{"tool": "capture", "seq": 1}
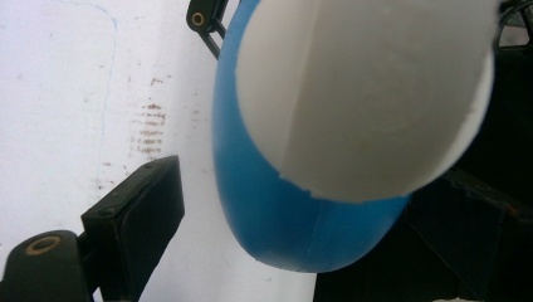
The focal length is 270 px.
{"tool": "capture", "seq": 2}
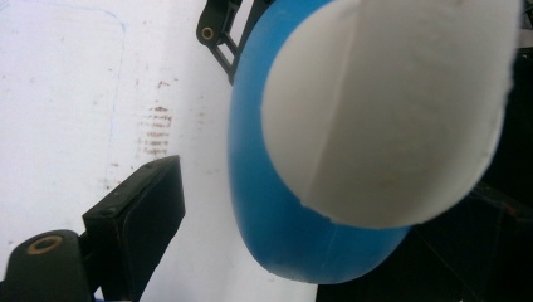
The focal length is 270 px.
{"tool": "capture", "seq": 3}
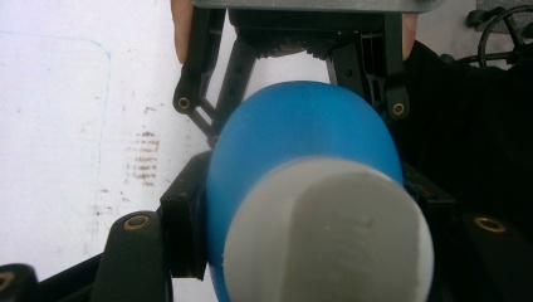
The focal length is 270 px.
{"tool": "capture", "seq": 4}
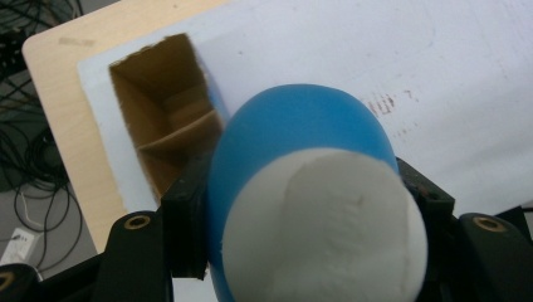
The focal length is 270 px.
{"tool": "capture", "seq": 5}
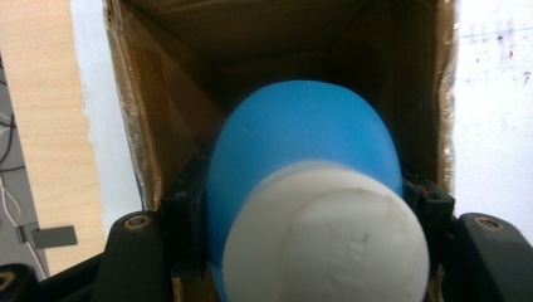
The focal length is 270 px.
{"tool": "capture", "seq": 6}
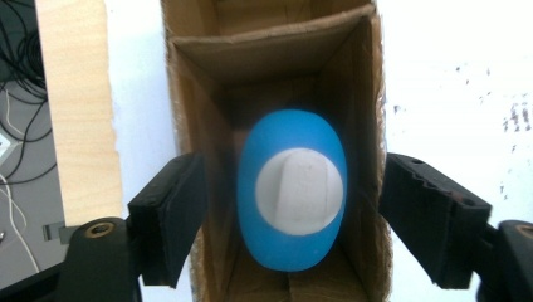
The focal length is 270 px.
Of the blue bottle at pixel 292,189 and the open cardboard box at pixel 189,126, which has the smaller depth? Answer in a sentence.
I'd say the blue bottle.
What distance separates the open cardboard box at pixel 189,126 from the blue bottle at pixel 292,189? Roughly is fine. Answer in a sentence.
It comes to 7 cm.
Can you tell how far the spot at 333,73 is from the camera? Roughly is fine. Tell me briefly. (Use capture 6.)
Close to 19 cm.
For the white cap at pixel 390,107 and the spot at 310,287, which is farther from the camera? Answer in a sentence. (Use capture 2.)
The spot at 310,287 lies farther out.
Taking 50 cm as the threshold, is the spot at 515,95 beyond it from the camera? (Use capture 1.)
no
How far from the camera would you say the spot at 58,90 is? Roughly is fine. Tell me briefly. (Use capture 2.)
Around 36 cm.
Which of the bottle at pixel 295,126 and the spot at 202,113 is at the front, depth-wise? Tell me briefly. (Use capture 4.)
Going with the bottle at pixel 295,126.
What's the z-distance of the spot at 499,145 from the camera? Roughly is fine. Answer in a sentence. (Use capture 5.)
The depth is 24 cm.
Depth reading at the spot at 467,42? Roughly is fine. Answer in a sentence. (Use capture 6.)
The camera is 28 cm from the spot at 467,42.
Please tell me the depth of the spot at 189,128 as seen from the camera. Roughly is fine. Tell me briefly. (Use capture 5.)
Looks like 11 cm.
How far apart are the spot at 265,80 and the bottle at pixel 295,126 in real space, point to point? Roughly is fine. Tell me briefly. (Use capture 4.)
Around 41 cm.
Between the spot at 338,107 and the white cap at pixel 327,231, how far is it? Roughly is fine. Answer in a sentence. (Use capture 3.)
I'd say 4 cm.
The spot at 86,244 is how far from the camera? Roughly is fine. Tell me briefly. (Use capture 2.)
6 cm from the camera.
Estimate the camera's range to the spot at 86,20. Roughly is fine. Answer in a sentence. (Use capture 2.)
The depth is 36 cm.
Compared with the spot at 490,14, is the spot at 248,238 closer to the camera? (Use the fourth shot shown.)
yes
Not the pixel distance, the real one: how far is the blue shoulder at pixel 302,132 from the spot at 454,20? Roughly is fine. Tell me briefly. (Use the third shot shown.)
Somewhere around 131 cm.
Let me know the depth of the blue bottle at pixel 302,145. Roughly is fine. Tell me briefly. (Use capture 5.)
Roughly 7 cm.
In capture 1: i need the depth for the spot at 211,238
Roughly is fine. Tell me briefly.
35 cm or so.
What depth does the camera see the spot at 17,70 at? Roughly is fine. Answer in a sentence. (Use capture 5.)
It's roughly 26 cm from the lens.
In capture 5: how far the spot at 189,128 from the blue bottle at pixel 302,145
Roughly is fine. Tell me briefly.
Close to 6 cm.
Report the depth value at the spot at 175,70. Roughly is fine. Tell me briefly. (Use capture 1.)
35 cm.
